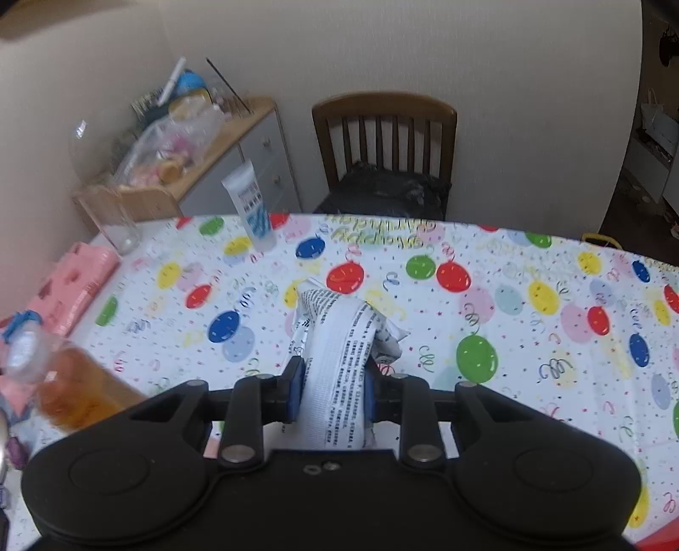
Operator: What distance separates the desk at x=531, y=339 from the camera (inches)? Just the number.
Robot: 10.8
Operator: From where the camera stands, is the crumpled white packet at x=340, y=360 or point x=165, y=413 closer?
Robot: point x=165, y=413
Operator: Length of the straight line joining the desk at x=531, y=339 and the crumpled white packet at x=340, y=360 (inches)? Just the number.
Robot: 9.9
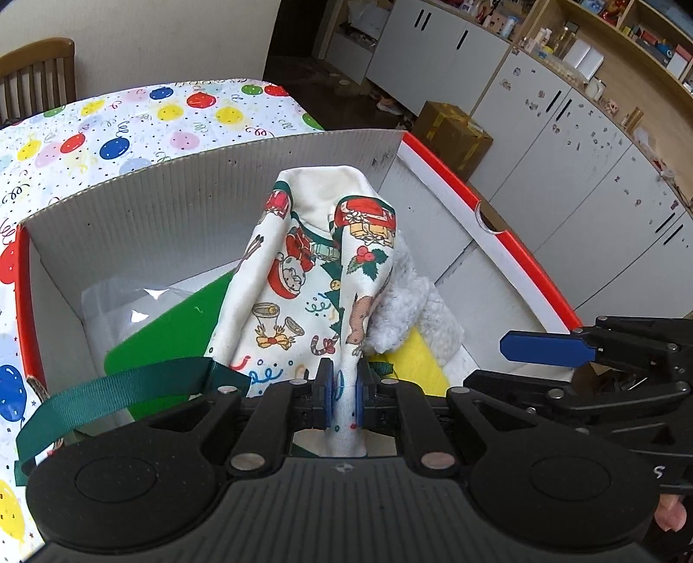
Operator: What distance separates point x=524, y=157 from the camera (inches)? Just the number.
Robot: 56.0
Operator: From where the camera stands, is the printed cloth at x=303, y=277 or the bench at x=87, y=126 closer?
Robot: printed cloth
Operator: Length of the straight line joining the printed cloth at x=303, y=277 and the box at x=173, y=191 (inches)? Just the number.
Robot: 3.5
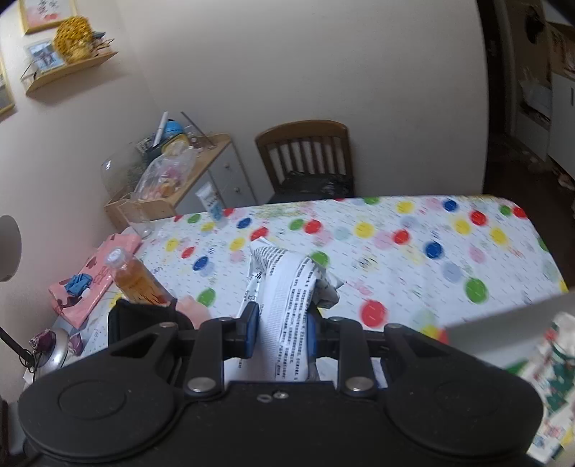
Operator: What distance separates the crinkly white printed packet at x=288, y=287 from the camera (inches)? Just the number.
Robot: 5.0
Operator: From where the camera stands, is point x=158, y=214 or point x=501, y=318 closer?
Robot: point x=501, y=318
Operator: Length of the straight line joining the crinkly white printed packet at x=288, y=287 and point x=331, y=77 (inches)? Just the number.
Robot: 44.2
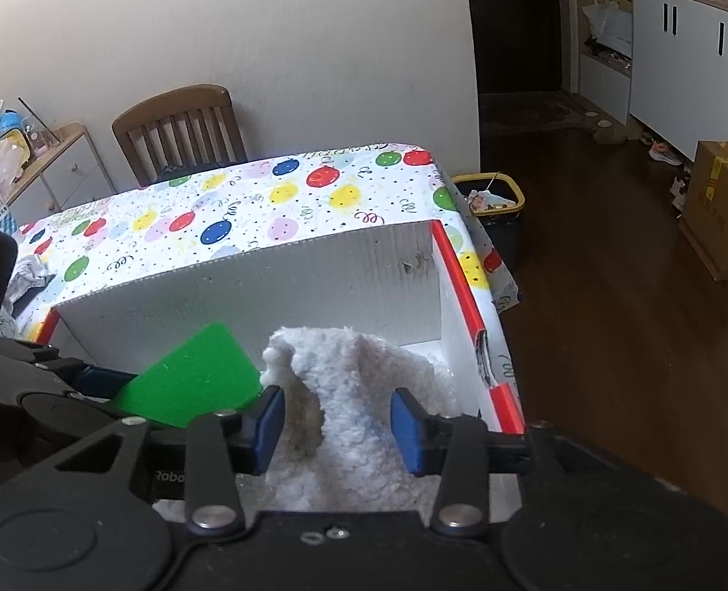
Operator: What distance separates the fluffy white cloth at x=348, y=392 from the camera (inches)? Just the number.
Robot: 5.0
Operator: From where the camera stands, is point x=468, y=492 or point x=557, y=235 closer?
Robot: point x=468, y=492
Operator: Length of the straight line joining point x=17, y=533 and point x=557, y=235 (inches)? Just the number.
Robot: 65.6
